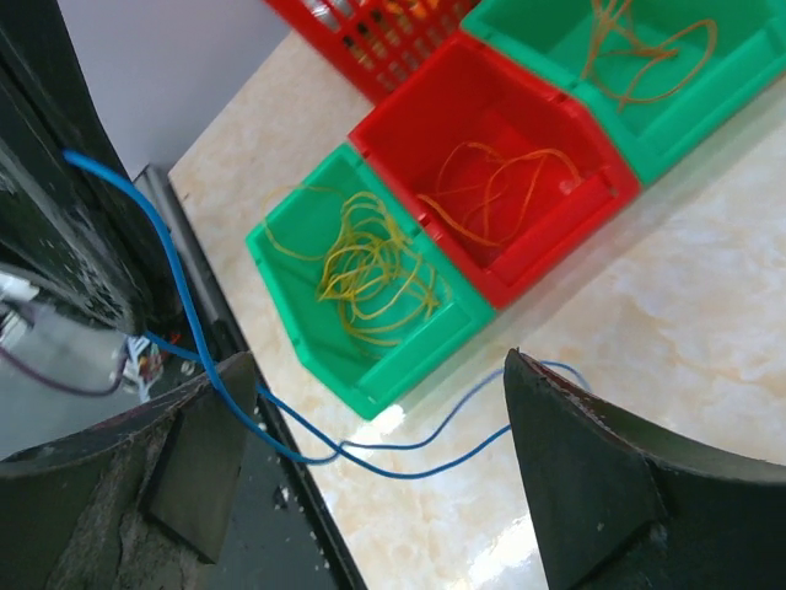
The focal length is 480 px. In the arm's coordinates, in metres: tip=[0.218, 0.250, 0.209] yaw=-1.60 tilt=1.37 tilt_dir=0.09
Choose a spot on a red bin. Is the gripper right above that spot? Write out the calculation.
Red bin: at (470, 97)
Going straight down, the gripper lands at: (537, 454)
Error right in the picture ~ -0.008 m
Error up in the picture ~ 0.283 m
Picture right, in the arm's axes = (cos(yaw), sin(yaw)) = (cos(-1.60), sin(-1.60)) = (-0.029, -1.000)
Picture up, in the arm's axes = (-sin(yaw), cos(yaw)) = (1.000, -0.029)
Move = error right * picture right + error up * picture up = -0.008 * (-0.029, -1.000) + 0.283 * (1.000, -0.029) = (0.283, 0.000) m
Goal = tip + move = (0.218, 0.250) + (0.283, 0.000) = (0.501, 0.250) m
Distance to move = sqrt(0.283**2 + 0.000**2) = 0.283 m
Lined up (within 0.02 m)? 0.283 >= 0.02, so no
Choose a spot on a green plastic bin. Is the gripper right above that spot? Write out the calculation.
Green plastic bin: at (370, 375)
Going straight down, the gripper lands at: (537, 454)
Error right in the picture ~ -0.099 m
Error up in the picture ~ 0.054 m
Picture right, in the arm's axes = (cos(yaw), sin(yaw)) = (cos(-1.60), sin(-1.60)) = (-0.029, -1.000)
Picture up, in the arm's axes = (-sin(yaw), cos(yaw)) = (1.000, -0.029)
Move = error right * picture right + error up * picture up = -0.099 * (-0.029, -1.000) + 0.054 * (1.000, -0.029) = (0.057, 0.097) m
Goal = tip + move = (0.218, 0.250) + (0.057, 0.097) = (0.275, 0.347) m
Distance to move = sqrt(0.057**2 + 0.097**2) = 0.113 m
Lined up (within 0.02 m)? 0.113 >= 0.02, so no
